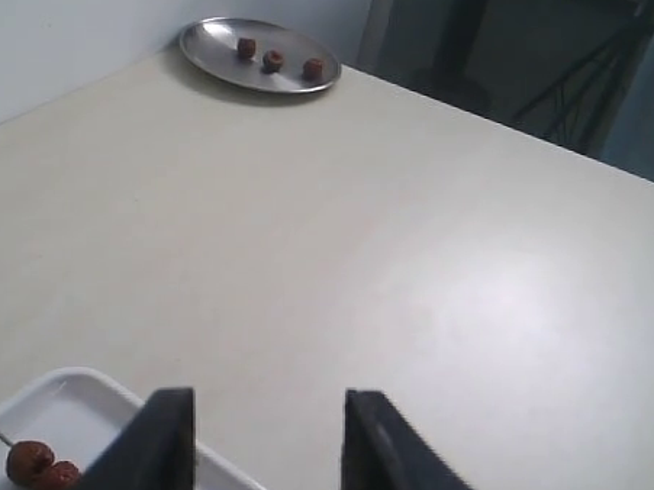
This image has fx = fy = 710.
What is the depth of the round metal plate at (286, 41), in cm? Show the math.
Real size ≈ 21.0 cm
Edges: (178, 34), (338, 78)
Size in the image = √((338 − 178)² + (78 − 34)²) = 166 px
Depth = focal length × real size / size in the image = 710 × 21.0 / 166 = 89.8 cm
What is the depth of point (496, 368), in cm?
52.2
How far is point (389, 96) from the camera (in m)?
0.865
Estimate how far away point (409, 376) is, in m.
0.503
